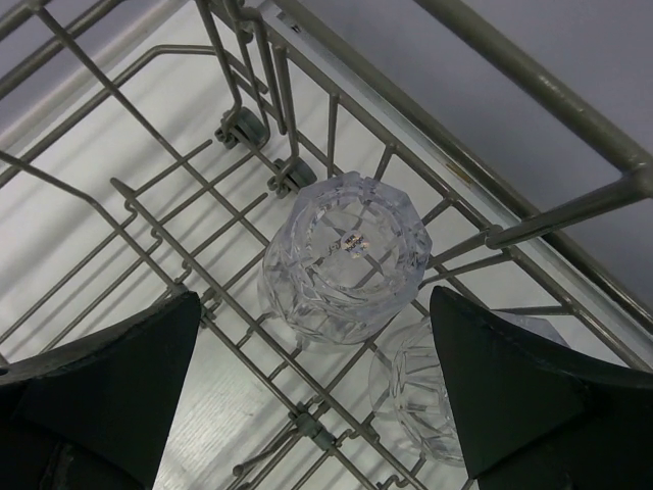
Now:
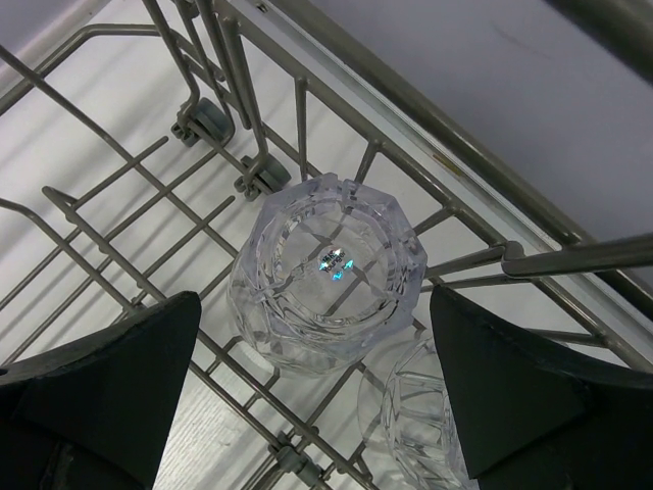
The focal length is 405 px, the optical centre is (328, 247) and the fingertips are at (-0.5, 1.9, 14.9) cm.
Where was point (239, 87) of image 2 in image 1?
[281, 100]
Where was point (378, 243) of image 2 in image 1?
[391, 234]
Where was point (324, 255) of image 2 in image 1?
[346, 238]
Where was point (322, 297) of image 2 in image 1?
[344, 272]
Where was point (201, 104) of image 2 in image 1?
[242, 112]
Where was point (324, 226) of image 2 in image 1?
[346, 220]
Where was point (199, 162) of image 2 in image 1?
[238, 163]
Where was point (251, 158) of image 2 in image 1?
[283, 161]
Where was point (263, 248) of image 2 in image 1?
[297, 231]
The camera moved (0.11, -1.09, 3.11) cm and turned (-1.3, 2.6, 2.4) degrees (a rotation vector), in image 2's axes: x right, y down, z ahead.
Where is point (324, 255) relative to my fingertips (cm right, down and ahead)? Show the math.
In image 1: (346, 238)
Lens distortion: small
With the camera's turn undone = (346, 238) rotated by (1.3, -2.6, -2.4) degrees = (327, 228)
Parallax in y = 228 - 255 = -27 px
Pixels from centre = 228 - 247 = -19 px
Depth = (focal length × move down - pixels from centre × move ahead) / parallax = (405 × (-1.09) - (-19) × 3.11) / (-27) = (-441.45 - (-59.09)) / (-27) = -382.36 / (-27) = 14.2 cm
Right of the camera = (x - centre x) × depth / focal length = (324 - 328) × 14.2 / 405 = -0.1 cm
Down from the camera = (y - centre y) × depth / focal length = (255 - 247) × 14.2 / 405 = 0.3 cm
From the fingertips = (right, down, depth) - fingertips = (-0.1, 0.3, 14.2) - (-0.5, 1.9, 14.9) = (0.4, -1.6, -0.7) cm
Between the fingers? maybe
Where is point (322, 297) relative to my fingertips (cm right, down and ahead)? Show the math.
In image 1: (344, 272)
Lens distortion: small
With the camera's turn undone = (344, 272) rotated by (1.3, -2.6, -2.4) degrees = (326, 262)
Parallax in y = 262 - 297 = -35 px
Pixels from centre = 262 - 247 = 15 px
Depth = (focal length × move down - pixels from centre × move ahead) / parallax = (405 × (-1.09) - 15 × 3.11) / (-35) = (-441.45 - 46.65) / (-35) = -488.1 / (-35) = 13.9 cm
Right of the camera = (x - centre x) × depth / focal length = (322 - 328) × 13.9 / 405 = -0.2 cm
Down from the camera = (y - centre y) × depth / focal length = (297 - 247) × 13.9 / 405 = 1.7 cm
From the fingertips = (right, down, depth) - fingertips = (-0.2, 1.7, 13.9) - (-0.5, 1.9, 14.9) = (0.3, -0.2, -1.0) cm
Between the fingers? yes
